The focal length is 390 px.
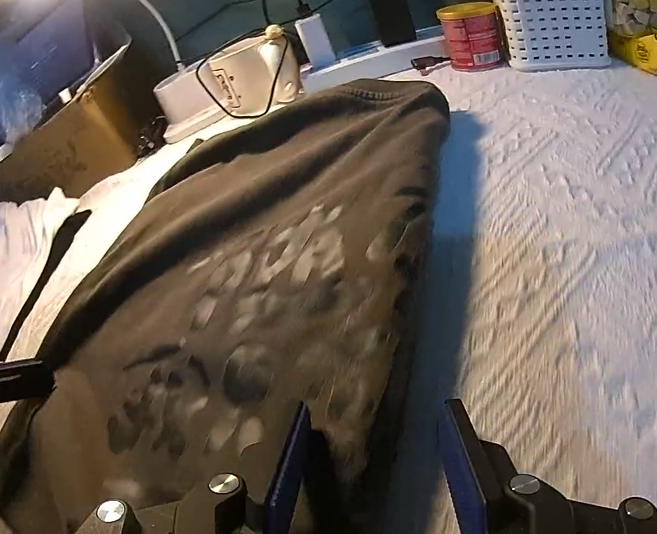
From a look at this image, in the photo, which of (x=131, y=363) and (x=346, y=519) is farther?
(x=131, y=363)

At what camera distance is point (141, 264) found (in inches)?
8.92

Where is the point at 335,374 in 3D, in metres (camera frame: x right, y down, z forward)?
(0.002, 0.036, 0.131)

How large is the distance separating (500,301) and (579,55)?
0.913ft

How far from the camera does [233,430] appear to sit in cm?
13.6

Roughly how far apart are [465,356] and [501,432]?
33mm

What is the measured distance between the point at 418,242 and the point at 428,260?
20 millimetres

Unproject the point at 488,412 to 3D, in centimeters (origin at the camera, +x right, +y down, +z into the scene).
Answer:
(5.3, 4.8, 11.9)

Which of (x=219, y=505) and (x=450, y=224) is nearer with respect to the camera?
(x=219, y=505)

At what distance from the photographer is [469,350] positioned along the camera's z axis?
0.454 ft

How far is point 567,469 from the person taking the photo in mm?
95

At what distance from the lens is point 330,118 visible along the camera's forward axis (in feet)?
0.897

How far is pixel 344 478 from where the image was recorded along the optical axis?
105mm

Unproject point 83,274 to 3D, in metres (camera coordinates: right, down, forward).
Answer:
(-0.226, -0.001, 0.318)

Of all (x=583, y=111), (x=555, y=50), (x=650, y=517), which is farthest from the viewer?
(x=555, y=50)

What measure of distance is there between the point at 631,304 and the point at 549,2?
27.0 centimetres

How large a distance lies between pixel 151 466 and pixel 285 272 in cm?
10.4

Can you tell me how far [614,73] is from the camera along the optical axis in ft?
0.809

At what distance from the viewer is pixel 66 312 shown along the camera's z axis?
223 millimetres

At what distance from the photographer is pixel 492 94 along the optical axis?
0.907 feet

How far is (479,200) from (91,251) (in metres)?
0.346

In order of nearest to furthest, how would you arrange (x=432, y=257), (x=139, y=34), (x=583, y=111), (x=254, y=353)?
(x=254, y=353) < (x=432, y=257) < (x=583, y=111) < (x=139, y=34)

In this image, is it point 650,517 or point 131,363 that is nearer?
point 650,517
